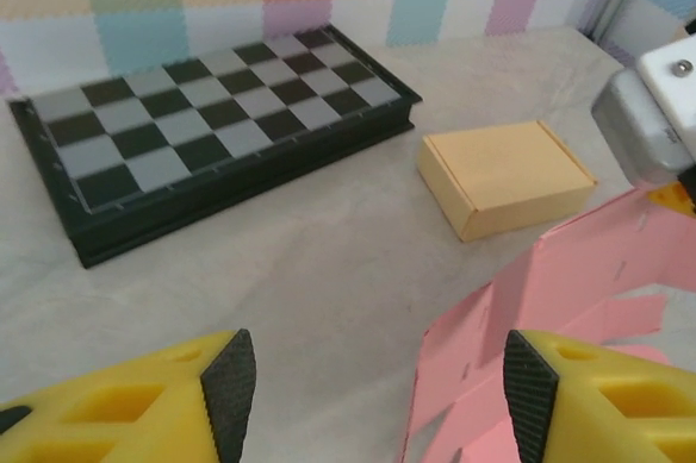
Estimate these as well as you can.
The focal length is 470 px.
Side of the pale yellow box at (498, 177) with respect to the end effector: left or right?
Right

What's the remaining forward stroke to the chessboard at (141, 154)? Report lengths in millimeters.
300 millimeters

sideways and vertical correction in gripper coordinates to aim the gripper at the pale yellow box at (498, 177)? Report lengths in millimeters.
Right by 118 millimeters and down by 123 millimeters

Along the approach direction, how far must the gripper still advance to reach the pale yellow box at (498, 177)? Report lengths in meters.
0.334 meters

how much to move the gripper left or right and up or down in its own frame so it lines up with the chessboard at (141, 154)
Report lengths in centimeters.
Left by 20.0 centimeters and down by 8.3 centimeters

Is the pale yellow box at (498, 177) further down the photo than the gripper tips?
No

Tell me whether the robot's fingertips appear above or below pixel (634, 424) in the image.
Above

